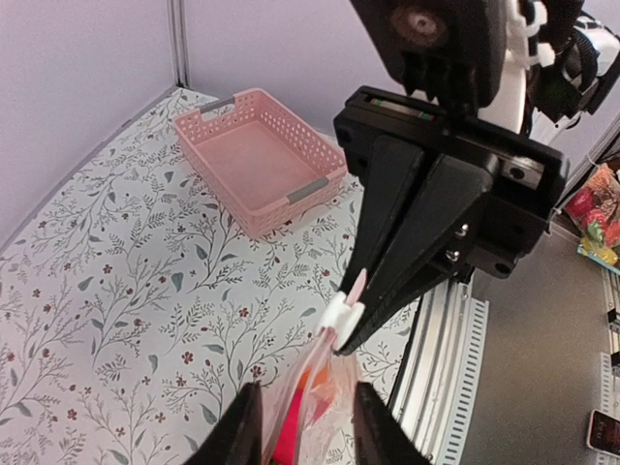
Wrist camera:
Query: what is distance between the point at x=455, y=258 and the point at x=75, y=316
[cm]
Result: 51.7
Query: Is the point at x=155, y=322 more remote from the camera than the point at x=223, y=62? Write 1 for yes and 0 for no.
Result: 0
Query: Tell me the distance between the camera and the point at x=474, y=54. [cm]
Result: 7.0
